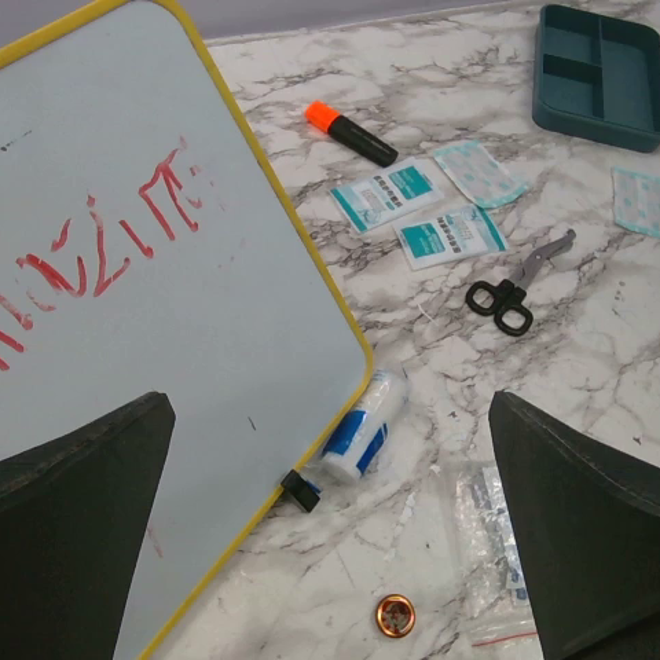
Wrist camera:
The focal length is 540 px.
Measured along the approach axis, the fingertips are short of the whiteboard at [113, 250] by 12 cm.
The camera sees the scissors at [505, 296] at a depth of 48 cm.
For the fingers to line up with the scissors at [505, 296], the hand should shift 14 cm right.
